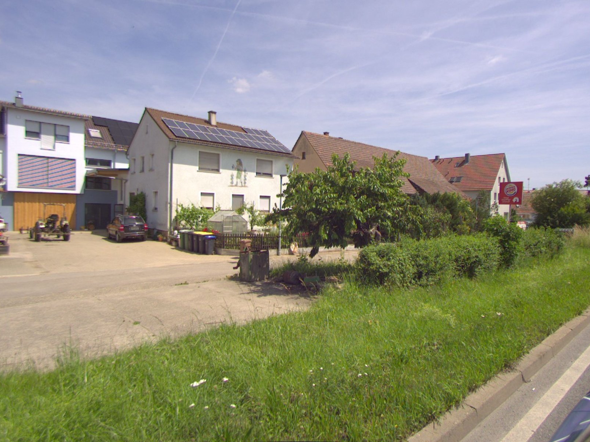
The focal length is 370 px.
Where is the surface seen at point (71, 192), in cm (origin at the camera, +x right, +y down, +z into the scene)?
(-1864, -231, 3082)

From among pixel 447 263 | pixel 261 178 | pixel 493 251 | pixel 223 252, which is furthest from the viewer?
pixel 261 178

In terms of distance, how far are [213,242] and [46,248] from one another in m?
8.80

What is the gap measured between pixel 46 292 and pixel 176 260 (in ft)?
23.4

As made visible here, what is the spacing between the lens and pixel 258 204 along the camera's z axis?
28855 millimetres

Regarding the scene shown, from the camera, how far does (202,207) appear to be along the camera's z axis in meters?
24.9

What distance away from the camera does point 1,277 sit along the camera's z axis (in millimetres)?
12005

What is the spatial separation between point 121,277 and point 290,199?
629cm

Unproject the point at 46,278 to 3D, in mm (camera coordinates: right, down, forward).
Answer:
(-7998, 1778, 11933)

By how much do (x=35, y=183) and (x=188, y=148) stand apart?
14.1 metres

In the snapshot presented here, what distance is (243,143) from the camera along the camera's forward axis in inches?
1093

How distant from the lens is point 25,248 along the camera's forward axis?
19360mm

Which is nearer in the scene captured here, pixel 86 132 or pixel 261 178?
pixel 261 178

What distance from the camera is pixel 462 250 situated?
10.3 m

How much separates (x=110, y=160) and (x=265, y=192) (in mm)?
15013

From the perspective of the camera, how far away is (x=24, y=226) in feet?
95.9

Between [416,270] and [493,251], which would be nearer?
[416,270]

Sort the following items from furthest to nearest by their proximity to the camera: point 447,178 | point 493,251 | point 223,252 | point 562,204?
point 447,178, point 562,204, point 223,252, point 493,251

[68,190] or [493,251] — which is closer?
[493,251]

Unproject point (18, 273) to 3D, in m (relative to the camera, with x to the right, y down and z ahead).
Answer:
(-9.51, 1.75, 12.77)

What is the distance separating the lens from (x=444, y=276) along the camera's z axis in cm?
812

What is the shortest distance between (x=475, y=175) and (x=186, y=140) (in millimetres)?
50202

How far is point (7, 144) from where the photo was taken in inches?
1103
